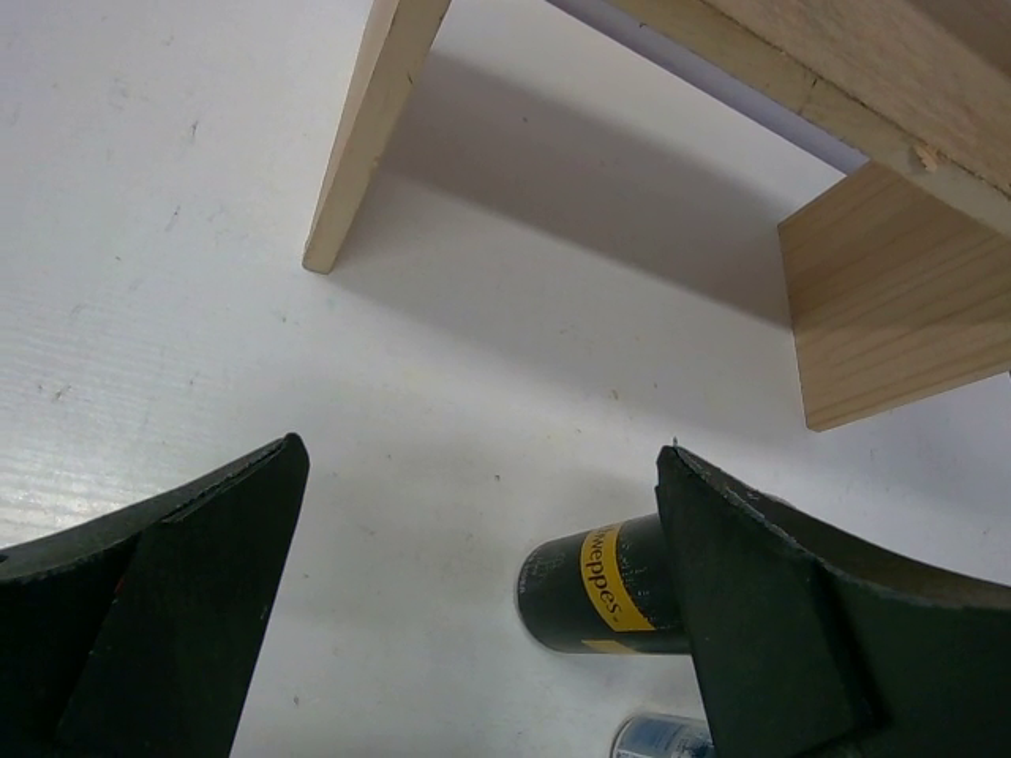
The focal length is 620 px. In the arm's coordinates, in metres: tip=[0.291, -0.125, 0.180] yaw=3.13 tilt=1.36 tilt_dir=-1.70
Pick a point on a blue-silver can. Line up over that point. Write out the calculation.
Blue-silver can: pixel (651, 735)
Spot straight below the gripper: (317, 558)
Error right in the picture ≈ 0.169 m
Error up in the picture ≈ -0.073 m
Picture right, in the arm's axes = (cos(yaw), sin(yaw)) = (cos(3.13), sin(3.13)) = (-1.000, 0.012)
Picture up, in the arm's axes = (-sin(yaw), cos(yaw)) = (-0.012, -1.000)
Move = error right × picture right + error up × picture up = 0.169 × (-1.000, 0.012) + (-0.073) × (-0.012, -1.000) = (-0.168, 0.075) m
Target = tip + move = (0.291, -0.125) + (-0.168, 0.075) = (0.123, -0.050) m
Length of the move = √((-0.168)² + 0.075²) = 0.184 m
Lined up to begin with (within 0.02 m)? 0.184 ≥ 0.02, so no
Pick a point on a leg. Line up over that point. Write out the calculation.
Leg: pixel (896, 280)
Spot straight below the gripper: (317, 558)
Error right in the picture ≈ 0.354 m
Error up in the picture ≈ 0.210 m
Picture right, in the arm's axes = (cos(yaw), sin(yaw)) = (cos(3.13), sin(3.13)) = (-1.000, 0.012)
Picture up, in the arm's axes = (-sin(yaw), cos(yaw)) = (-0.012, -1.000)
Move = error right × picture right + error up × picture up = 0.354 × (-1.000, 0.012) + 0.210 × (-0.012, -1.000) = (-0.357, -0.206) m
Target = tip + move = (0.291, -0.125) + (-0.357, -0.206) = (-0.066, -0.331) m
Length of the move = √((-0.357)² + (-0.206)²) = 0.412 m
Lined up to begin with (within 0.02 m)? 0.412 ≥ 0.02, so no
